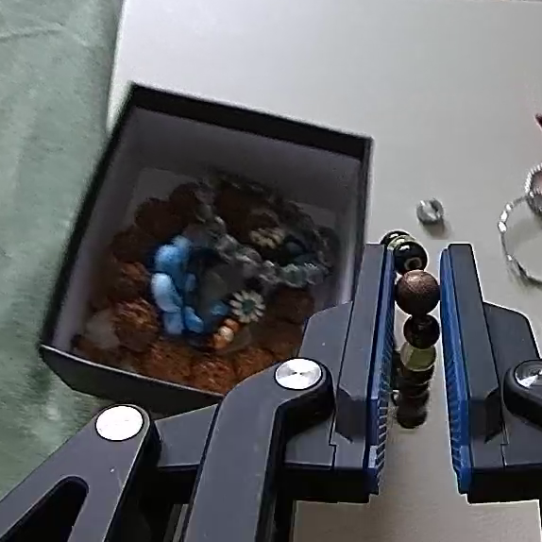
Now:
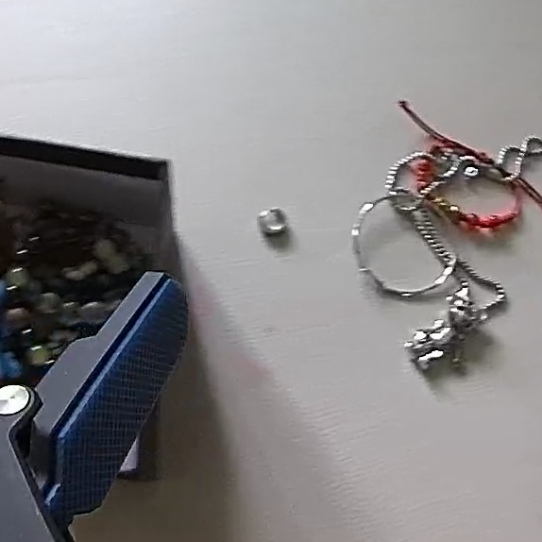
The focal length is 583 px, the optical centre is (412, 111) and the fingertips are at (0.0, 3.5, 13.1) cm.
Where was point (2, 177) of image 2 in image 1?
[177, 143]
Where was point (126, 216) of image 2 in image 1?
[295, 192]
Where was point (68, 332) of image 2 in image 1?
[257, 292]
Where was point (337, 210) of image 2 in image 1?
[473, 207]
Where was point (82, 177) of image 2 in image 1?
[271, 149]
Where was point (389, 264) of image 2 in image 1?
[529, 256]
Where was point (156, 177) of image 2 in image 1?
[356, 154]
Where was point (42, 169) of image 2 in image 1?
[231, 138]
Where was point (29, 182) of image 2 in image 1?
[206, 151]
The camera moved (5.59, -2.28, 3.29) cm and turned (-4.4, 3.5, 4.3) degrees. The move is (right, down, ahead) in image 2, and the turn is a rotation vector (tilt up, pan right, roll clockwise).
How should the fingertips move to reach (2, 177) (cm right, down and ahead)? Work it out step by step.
Match in image 1: (177, 143)
Lens distortion: too large to triangulate
Depth by eye ≈ 19.0 cm
Right of the camera ≈ -16.4 cm
Down from the camera ≈ 2.6 cm
Offset = (right, down, depth) − fingertips = (-16.4, 2.6, 19.0) − (0.0, 3.5, 13.1) = (-16.4, -0.9, 5.9) cm
Between the fingers? no
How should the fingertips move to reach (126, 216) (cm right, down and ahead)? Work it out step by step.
Match in image 1: (295, 192)
Lens distortion: too large to triangulate
Depth by eye ≈ 21.5 cm
Right of the camera ≈ -11.7 cm
Down from the camera ≈ 4.3 cm
Offset = (right, down, depth) − fingertips = (-11.7, 4.3, 21.5) − (0.0, 3.5, 13.1) = (-11.7, 0.8, 8.4) cm
Between the fingers? no
